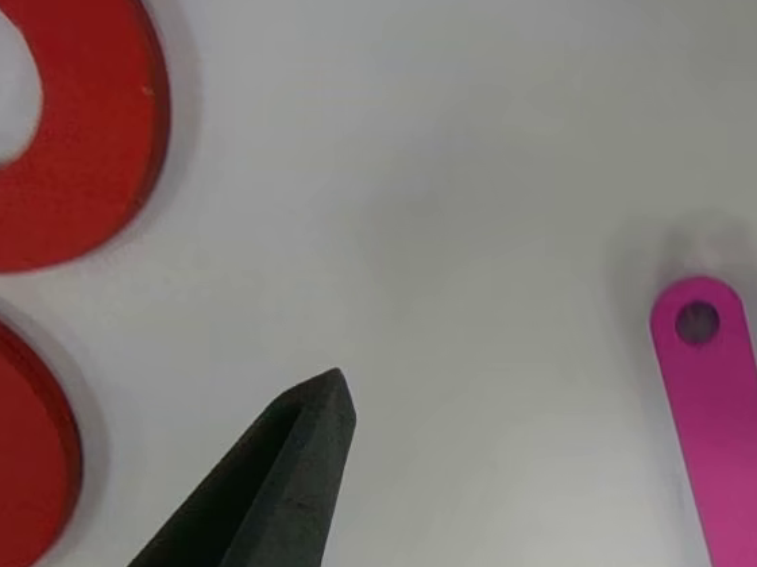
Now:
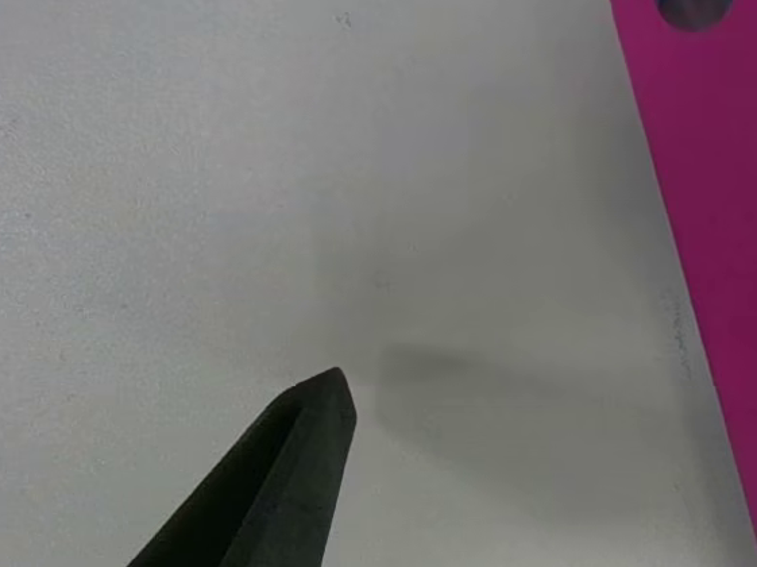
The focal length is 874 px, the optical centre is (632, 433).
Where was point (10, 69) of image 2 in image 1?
[271, 329]
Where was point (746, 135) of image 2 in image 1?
[727, 384]
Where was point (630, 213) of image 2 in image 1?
[653, 418]
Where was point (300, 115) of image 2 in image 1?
[451, 358]
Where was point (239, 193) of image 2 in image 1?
[408, 403]
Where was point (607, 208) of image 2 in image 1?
[639, 415]
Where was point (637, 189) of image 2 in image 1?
[657, 404]
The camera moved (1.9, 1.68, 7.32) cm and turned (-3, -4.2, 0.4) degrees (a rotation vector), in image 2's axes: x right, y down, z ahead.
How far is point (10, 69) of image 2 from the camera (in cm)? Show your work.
In image 1: (271, 329)
Lens distortion: too large to triangulate
Estimated depth ≈ 11.3 cm
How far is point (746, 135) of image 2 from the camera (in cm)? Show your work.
In image 1: (727, 384)
Lens distortion: small
Corrected for the turn = (727, 384) rotated by (3, 4.2, -0.4) degrees = (793, 336)
Disparity in y = 336 − 135 = 201 px
Pixels from centre = 336 − 433 = -97 px
Depth = (focal length × move down − pixels from centre × move ahead) / disparity = (874 × 1.68 − (-97) × 7.32) / 201 = (1468.32 − (-710.04)) / 201 = 2178.36 / 201 = 10.8 cm
